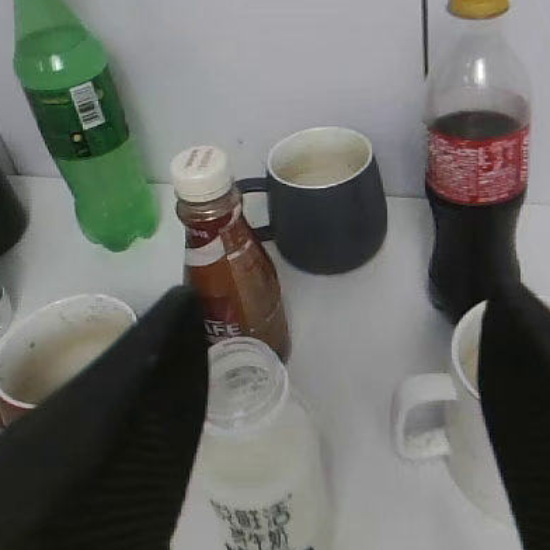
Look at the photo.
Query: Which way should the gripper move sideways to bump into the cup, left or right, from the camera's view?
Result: left
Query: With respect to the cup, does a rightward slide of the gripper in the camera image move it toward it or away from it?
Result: away from it
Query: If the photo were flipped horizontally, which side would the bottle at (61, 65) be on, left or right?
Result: right
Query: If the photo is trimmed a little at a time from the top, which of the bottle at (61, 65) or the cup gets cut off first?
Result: the bottle
